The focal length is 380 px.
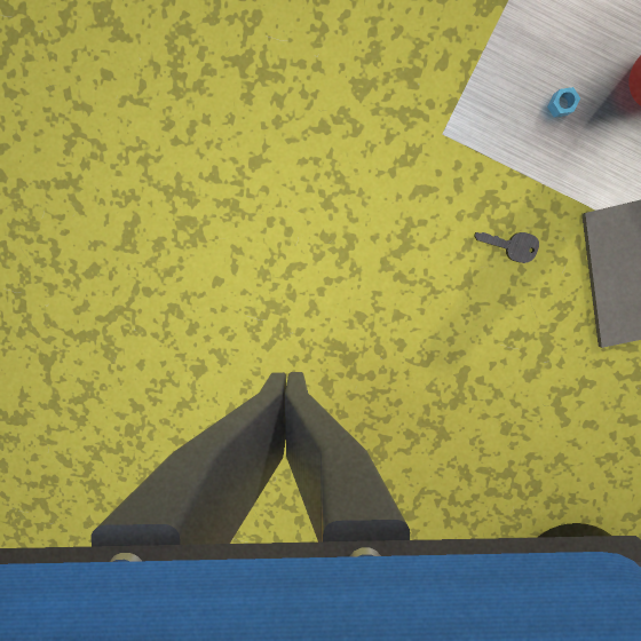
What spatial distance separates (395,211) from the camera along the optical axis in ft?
0.97

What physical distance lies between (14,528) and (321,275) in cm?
37.9

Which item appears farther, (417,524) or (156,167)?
(417,524)

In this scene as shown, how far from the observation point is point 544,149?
28.2 cm

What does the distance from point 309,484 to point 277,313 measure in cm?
22.6

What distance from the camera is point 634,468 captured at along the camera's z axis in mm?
320

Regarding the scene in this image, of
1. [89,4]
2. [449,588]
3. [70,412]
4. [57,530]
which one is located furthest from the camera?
[57,530]

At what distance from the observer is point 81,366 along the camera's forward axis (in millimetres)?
331

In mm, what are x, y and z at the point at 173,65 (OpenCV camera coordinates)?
(-111, -191, 285)

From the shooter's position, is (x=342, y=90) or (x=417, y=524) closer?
(x=342, y=90)

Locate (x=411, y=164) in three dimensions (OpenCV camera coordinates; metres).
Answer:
(0.069, -0.119, 0.289)

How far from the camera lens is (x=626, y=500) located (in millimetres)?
325

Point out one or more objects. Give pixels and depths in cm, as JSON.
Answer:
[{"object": "key", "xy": [513, 245], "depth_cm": 29.1}, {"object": "nut", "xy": [568, 96], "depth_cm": 27.2}]

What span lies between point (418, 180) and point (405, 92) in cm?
6.3

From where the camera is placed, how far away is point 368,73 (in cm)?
27.9

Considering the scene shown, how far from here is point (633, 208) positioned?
0.923ft

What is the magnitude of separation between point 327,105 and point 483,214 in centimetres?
14.4

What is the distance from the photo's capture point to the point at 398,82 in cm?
27.9
